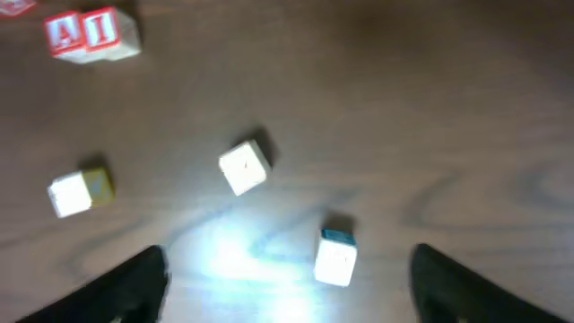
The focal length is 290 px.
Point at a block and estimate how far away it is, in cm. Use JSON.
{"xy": [335, 259], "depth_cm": 23.4}
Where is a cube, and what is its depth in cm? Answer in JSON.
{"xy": [81, 192], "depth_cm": 24.7}
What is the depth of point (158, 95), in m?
0.263
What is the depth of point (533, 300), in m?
0.252
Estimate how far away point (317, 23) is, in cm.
24.5
